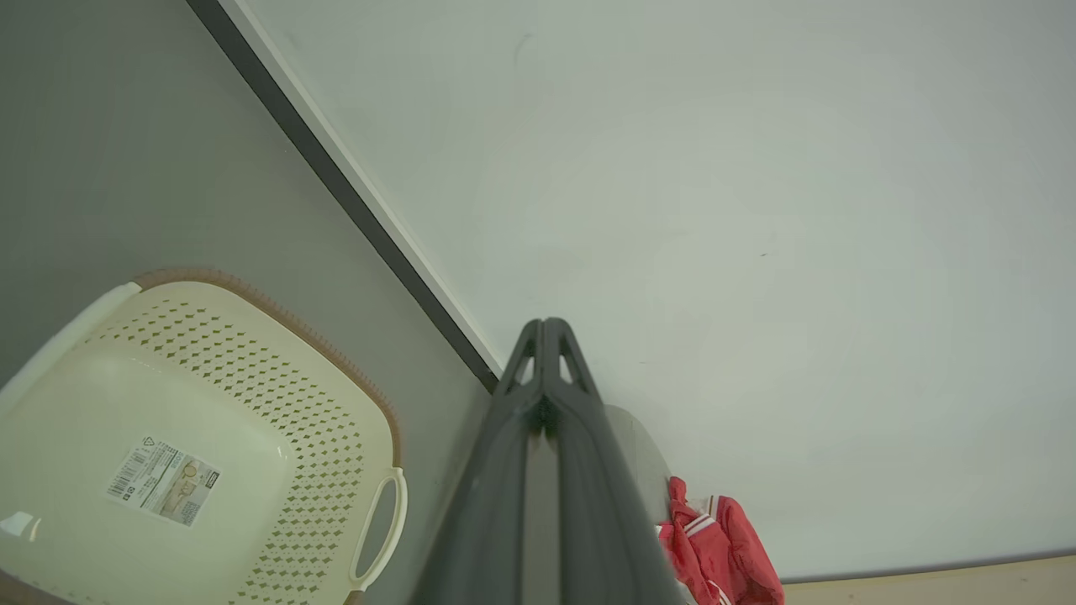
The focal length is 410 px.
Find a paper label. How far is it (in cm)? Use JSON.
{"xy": [162, 481], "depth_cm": 35.6}
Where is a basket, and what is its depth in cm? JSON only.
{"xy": [199, 442], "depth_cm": 38.9}
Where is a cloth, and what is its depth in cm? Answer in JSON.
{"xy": [711, 543], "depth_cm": 59.2}
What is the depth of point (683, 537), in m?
0.592
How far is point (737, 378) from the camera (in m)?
0.761
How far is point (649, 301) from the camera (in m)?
0.663
